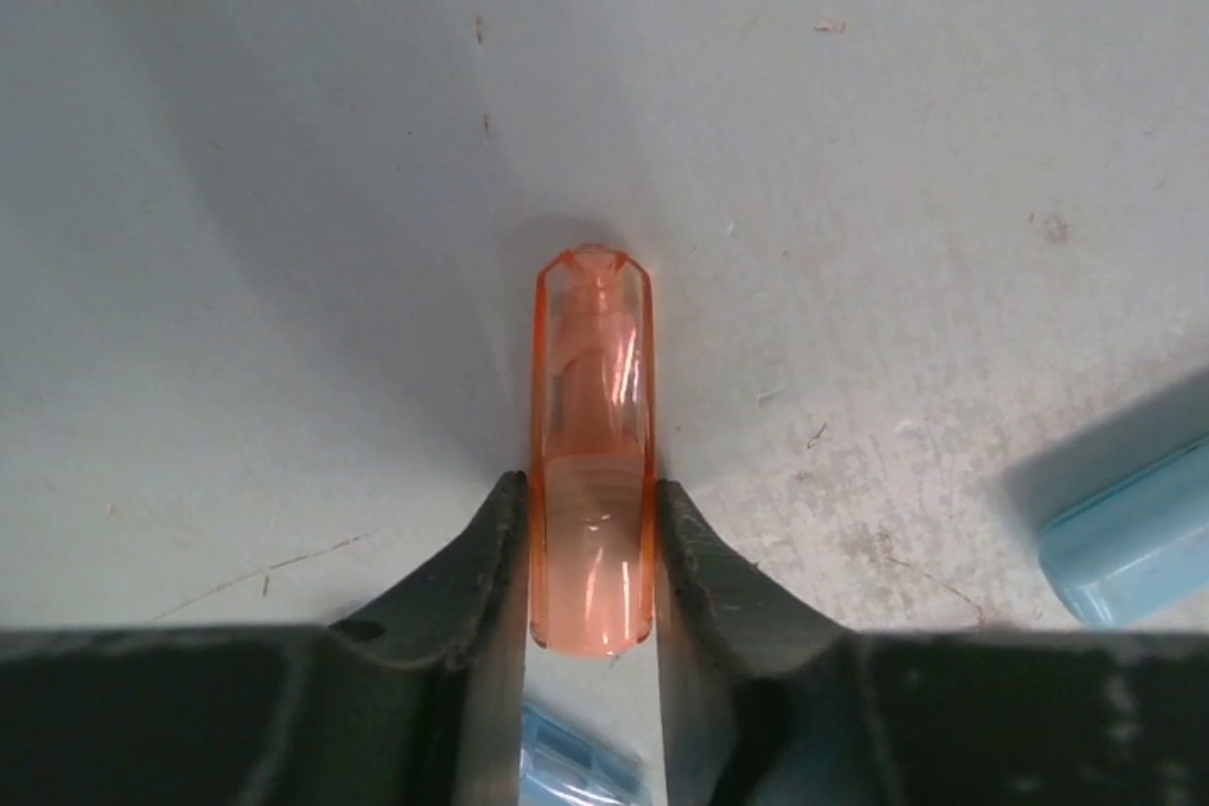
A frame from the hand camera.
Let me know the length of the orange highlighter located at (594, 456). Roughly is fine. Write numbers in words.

Eight centimetres

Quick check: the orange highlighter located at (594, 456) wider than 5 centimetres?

No

